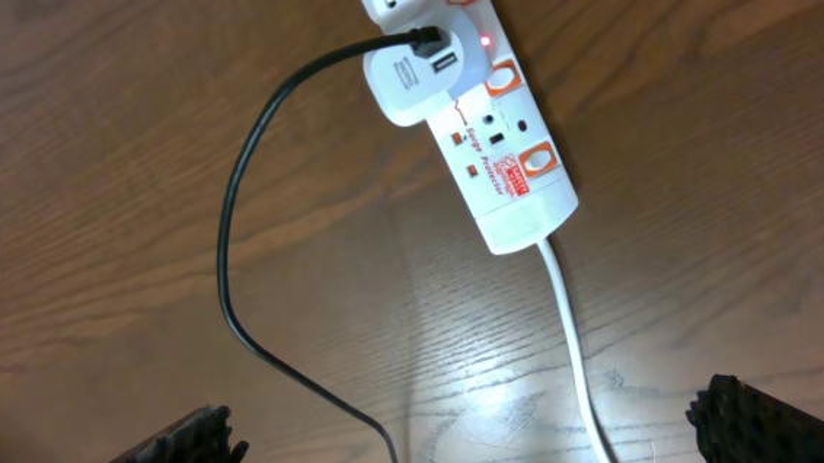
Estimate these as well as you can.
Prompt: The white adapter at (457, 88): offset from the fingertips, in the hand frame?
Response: Right: 0.6 centimetres; up: 4.9 centimetres; forward: 20.6 centimetres.

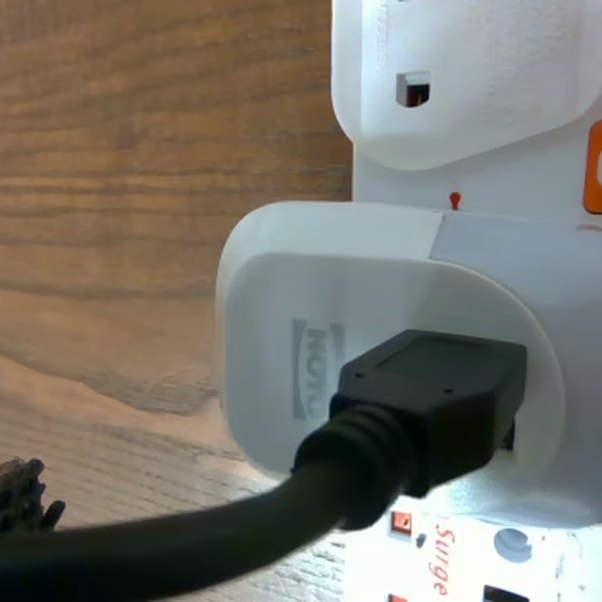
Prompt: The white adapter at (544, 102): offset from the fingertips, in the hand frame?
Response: Right: 4.1 centimetres; up: 6.1 centimetres; forward: 2.5 centimetres.

